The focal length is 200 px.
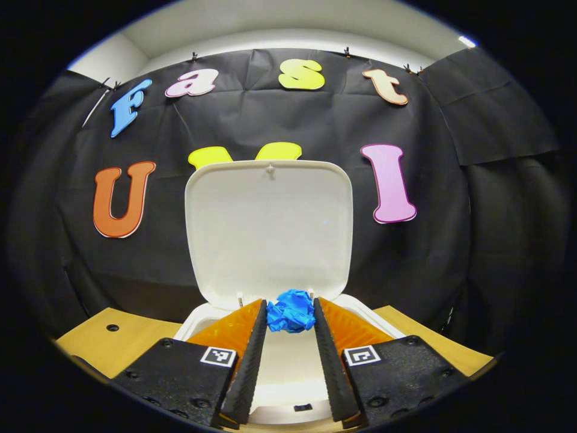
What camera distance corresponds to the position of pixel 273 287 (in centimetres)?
20.5

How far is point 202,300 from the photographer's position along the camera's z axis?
44.4 centimetres

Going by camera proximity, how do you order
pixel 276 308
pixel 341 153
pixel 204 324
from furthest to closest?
1. pixel 341 153
2. pixel 204 324
3. pixel 276 308

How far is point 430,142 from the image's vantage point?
511 mm

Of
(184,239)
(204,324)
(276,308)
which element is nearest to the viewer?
(276,308)

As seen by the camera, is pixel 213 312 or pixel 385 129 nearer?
pixel 213 312

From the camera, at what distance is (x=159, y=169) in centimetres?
49.1

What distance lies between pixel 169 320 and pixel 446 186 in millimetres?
1051

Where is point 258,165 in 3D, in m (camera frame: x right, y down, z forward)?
(-0.033, -0.062, 0.197)

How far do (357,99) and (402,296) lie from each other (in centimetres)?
84.2

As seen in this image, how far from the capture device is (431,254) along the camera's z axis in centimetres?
52.1

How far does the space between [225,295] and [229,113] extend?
624 millimetres

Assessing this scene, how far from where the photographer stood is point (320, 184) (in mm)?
210

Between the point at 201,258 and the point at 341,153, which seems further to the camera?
the point at 341,153

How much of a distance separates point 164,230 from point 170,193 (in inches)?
4.97

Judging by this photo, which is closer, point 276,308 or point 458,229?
point 276,308

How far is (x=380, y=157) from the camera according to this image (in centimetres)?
55.6

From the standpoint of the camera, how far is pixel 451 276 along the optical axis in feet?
1.65

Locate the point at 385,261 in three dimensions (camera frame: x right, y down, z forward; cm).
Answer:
(32.1, 16.9, 56.1)

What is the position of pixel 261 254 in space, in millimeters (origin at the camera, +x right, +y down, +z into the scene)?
(-30, 47, 203)

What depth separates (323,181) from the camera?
0.690 feet

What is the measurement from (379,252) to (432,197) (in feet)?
0.95

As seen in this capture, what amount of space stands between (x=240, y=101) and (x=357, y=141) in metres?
0.44
